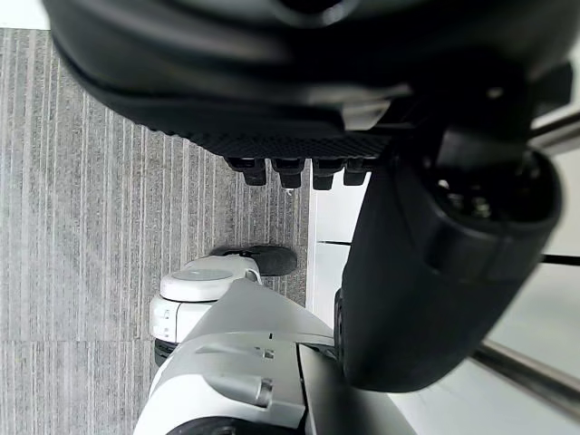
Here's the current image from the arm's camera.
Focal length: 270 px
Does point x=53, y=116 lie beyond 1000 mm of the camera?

no

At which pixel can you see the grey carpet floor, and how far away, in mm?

x=91, y=226, 566 mm

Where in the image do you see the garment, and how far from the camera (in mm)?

not in the image

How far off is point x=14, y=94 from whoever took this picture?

539 mm

